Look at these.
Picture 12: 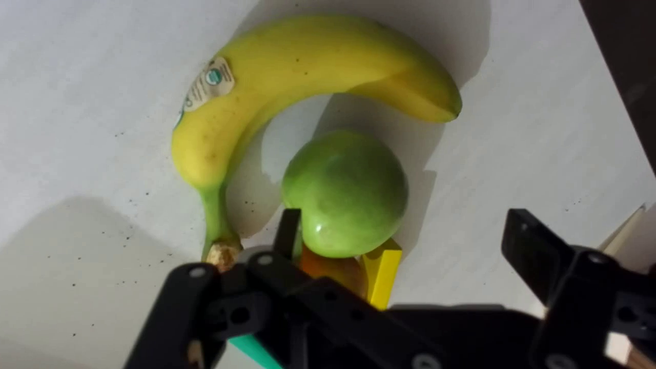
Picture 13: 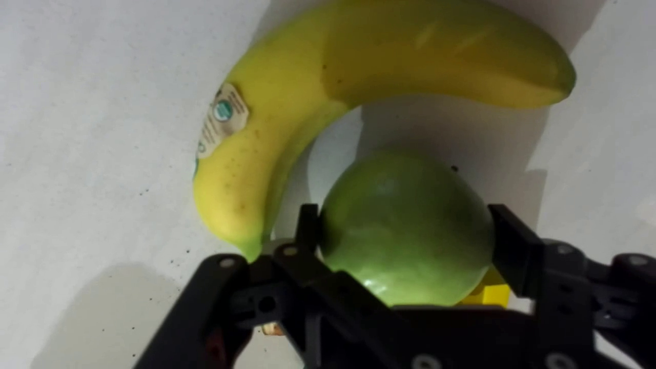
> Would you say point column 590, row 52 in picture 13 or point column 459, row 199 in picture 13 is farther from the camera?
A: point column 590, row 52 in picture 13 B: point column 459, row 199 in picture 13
A: point column 590, row 52 in picture 13
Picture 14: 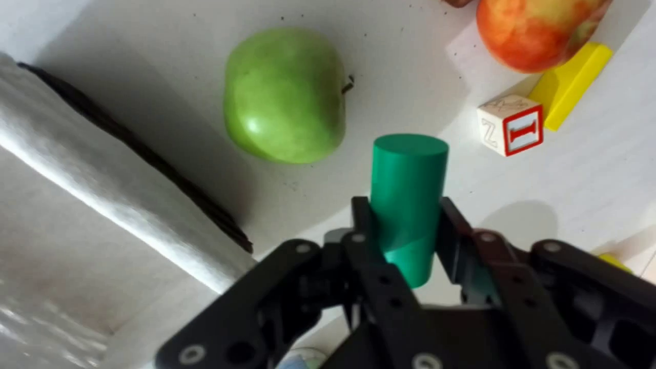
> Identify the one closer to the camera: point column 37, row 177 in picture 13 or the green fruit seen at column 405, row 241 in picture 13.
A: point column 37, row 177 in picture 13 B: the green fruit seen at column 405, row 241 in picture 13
B: the green fruit seen at column 405, row 241 in picture 13
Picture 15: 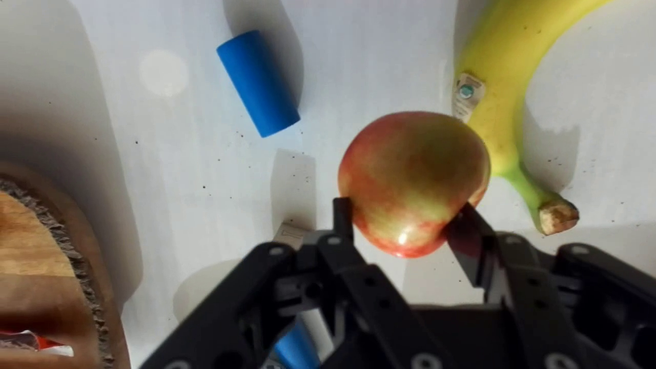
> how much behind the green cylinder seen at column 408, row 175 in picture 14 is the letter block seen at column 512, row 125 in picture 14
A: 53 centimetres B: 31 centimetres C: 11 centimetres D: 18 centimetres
C: 11 centimetres
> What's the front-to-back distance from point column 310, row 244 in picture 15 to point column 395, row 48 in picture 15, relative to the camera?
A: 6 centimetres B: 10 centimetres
B: 10 centimetres
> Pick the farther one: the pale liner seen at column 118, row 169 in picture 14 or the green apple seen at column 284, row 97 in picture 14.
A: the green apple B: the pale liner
A: the green apple
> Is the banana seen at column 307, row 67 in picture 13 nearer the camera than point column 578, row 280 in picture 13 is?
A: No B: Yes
A: No
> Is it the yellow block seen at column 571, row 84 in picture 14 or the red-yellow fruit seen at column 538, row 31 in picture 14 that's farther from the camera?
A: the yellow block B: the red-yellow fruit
A: the yellow block
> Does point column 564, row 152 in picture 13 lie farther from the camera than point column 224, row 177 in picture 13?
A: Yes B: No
A: Yes
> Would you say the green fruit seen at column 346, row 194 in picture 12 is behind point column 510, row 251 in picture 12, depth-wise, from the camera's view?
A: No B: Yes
B: Yes
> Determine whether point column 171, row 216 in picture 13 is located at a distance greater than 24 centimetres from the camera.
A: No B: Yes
A: No
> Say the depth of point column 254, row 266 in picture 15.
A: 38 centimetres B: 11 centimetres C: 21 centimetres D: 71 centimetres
B: 11 centimetres
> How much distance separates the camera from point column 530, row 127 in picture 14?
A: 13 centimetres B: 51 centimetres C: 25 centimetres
C: 25 centimetres
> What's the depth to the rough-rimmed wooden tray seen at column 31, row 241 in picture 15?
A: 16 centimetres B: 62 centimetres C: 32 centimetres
C: 32 centimetres
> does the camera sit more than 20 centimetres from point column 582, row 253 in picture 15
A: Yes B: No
B: No
